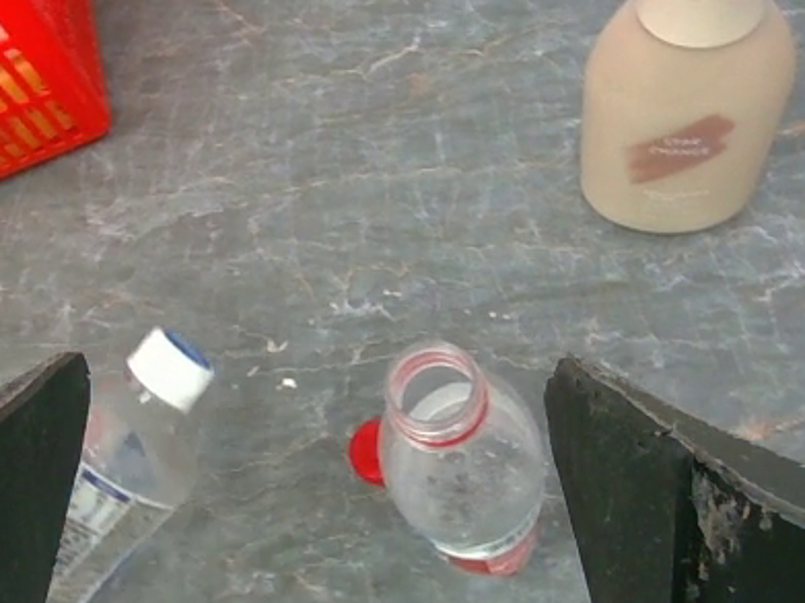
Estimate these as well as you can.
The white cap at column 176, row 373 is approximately 3.0 cm in width.
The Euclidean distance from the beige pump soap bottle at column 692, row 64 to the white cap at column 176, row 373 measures 23.8 cm.
